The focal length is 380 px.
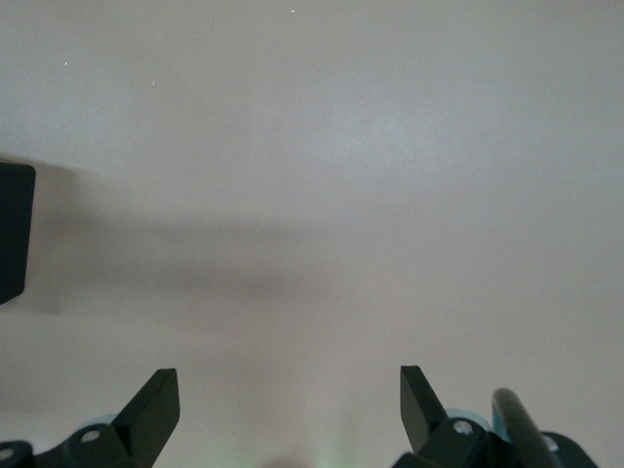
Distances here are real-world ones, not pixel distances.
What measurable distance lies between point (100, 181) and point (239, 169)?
0.752ft

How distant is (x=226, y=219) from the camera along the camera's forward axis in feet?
2.02

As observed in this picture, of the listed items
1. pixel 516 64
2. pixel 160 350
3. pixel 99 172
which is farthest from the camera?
pixel 160 350

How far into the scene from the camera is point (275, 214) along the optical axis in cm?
61.4

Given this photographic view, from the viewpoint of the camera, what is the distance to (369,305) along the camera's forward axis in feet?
2.08

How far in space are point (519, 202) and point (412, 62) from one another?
0.912 ft

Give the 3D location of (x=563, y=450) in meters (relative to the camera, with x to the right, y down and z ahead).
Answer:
(0.061, 0.053, 0.092)

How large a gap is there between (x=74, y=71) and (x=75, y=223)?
241 millimetres

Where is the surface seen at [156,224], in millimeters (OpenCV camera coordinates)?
(-261, -18, 621)

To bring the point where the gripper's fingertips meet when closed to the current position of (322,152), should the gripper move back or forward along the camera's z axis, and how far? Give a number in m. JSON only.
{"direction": "forward", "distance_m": 0.434}

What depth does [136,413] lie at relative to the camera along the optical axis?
0.12 meters

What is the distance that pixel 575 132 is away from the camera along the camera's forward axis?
0.58m

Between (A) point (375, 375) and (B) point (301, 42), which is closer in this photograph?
(B) point (301, 42)

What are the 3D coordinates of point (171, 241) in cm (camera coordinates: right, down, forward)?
(-23.8, 1.0, 62.5)

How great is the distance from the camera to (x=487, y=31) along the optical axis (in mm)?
565

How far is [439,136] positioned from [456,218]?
13.5 centimetres

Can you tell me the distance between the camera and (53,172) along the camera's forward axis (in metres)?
0.61

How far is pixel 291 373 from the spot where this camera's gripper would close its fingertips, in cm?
52.6

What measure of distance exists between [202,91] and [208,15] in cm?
11.3

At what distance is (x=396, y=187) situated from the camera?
604mm

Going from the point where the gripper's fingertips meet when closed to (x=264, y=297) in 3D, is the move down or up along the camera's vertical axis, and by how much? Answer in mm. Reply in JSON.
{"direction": "down", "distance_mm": 45}

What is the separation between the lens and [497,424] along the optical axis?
0.15 metres

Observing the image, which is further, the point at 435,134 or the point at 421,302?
the point at 421,302

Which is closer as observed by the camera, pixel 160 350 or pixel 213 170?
pixel 213 170

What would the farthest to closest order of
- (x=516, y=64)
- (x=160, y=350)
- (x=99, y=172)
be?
(x=160, y=350), (x=99, y=172), (x=516, y=64)

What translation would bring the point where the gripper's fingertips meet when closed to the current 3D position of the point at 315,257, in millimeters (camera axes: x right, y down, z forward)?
(12, -23, 460)

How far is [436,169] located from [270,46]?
320 mm
